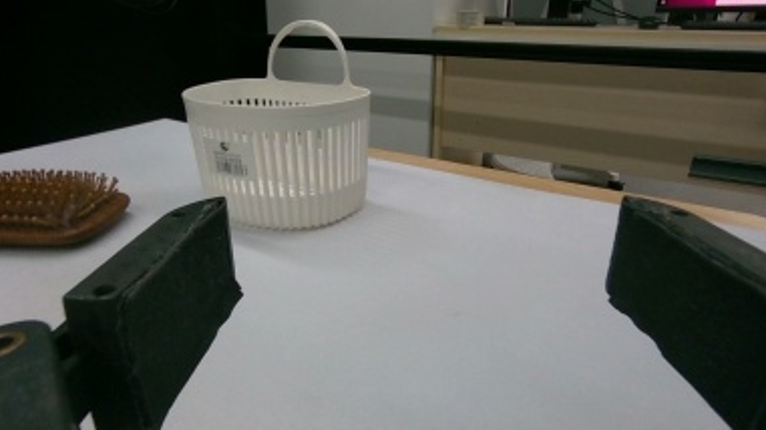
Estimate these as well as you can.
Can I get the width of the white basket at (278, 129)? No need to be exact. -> About 154 mm.
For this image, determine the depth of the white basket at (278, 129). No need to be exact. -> Around 309 mm.
